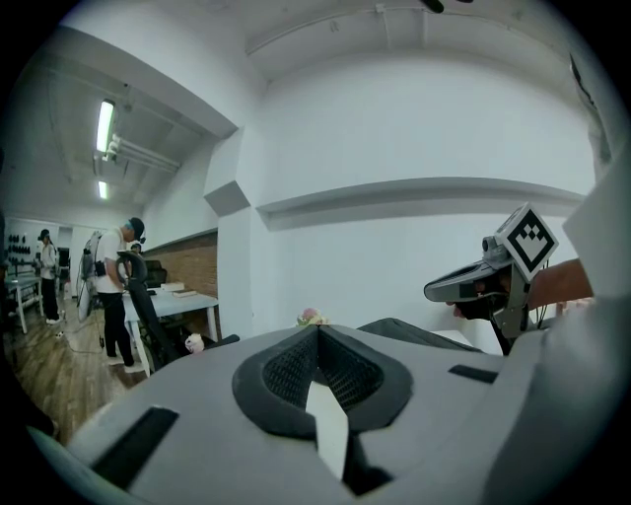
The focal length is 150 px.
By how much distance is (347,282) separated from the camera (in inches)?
33.99

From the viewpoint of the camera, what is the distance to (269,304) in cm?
102.5

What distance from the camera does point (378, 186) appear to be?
722 millimetres

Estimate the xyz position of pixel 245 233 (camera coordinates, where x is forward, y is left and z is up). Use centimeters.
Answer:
(93.9, 47.9, 12.8)

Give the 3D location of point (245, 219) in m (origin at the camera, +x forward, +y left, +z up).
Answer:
(0.944, 0.478, 0.224)

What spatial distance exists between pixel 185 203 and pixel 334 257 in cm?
200.5

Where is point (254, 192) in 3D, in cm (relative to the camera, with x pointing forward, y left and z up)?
(95.1, 42.7, 41.5)

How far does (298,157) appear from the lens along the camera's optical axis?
85.5cm

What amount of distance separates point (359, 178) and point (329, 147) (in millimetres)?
289

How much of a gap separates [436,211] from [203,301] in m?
1.888

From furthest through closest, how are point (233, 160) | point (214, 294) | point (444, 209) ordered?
point (214, 294)
point (233, 160)
point (444, 209)

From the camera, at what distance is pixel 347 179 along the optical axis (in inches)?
28.81

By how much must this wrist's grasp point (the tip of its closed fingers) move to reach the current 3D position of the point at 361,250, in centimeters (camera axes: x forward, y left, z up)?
(73.4, -25.4, 6.7)

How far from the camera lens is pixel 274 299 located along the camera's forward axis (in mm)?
1045

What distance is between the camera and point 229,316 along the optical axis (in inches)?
37.95

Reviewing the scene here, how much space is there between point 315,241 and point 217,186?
79.1 cm

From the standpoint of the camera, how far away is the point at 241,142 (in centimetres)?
83.2

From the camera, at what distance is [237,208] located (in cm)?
97.7

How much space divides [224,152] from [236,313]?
1.202 metres

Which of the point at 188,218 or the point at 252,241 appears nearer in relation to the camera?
the point at 252,241

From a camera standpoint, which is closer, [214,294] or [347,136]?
[347,136]

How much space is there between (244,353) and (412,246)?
887 millimetres

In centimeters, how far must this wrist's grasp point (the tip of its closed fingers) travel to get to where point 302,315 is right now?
59.1

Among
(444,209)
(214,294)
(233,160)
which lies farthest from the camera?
(214,294)

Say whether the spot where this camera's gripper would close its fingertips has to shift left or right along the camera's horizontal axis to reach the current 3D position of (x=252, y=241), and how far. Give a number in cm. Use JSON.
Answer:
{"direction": "left", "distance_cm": 42.5}

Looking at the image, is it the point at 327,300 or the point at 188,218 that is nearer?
the point at 327,300

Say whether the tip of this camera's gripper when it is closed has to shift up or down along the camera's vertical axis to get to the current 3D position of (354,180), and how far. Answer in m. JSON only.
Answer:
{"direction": "up", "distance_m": 0.426}
